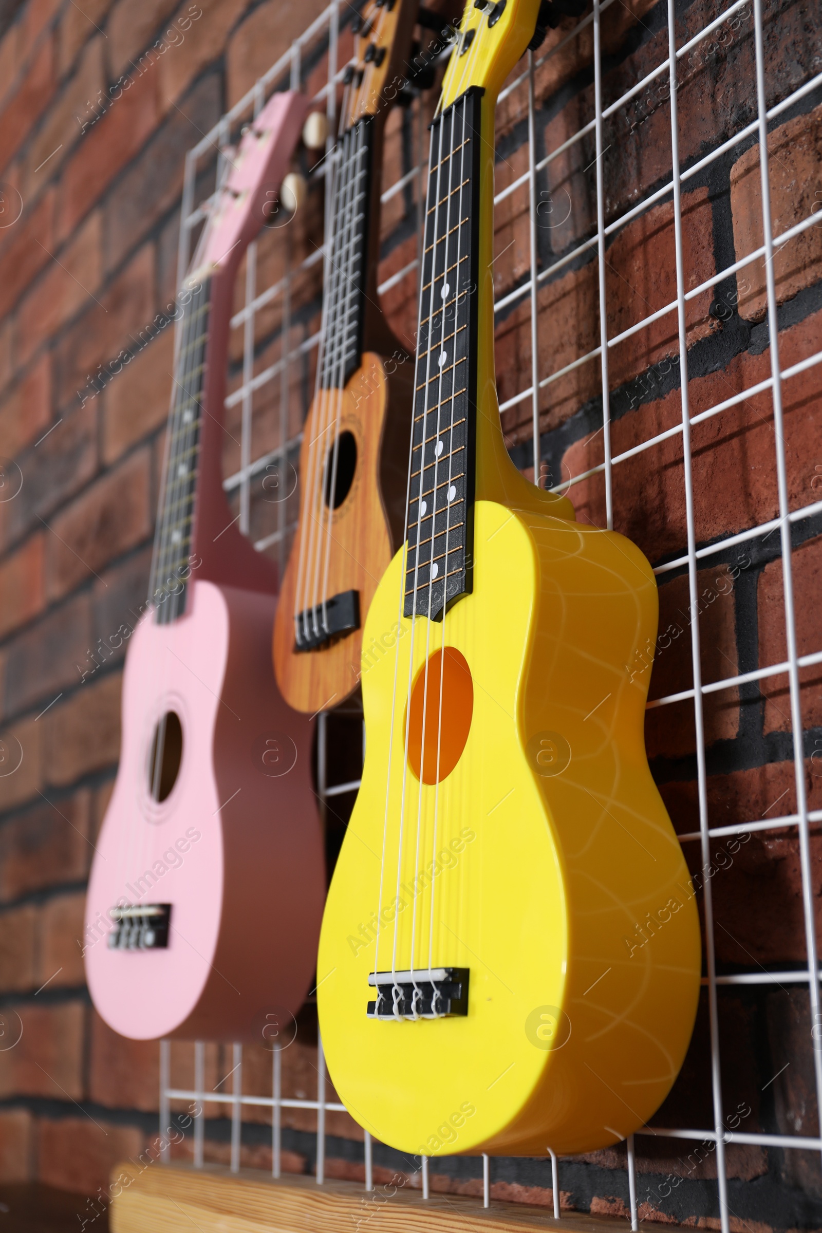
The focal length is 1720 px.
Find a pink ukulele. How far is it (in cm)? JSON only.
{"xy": [211, 715], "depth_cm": 82.5}
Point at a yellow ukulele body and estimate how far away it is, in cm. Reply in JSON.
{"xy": [515, 867], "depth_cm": 61.4}
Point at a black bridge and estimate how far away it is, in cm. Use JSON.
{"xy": [419, 993], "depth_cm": 63.1}
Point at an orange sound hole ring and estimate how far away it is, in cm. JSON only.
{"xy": [449, 716], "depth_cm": 68.4}
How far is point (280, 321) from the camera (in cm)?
102.1
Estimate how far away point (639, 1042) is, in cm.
59.9
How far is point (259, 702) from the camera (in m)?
0.832
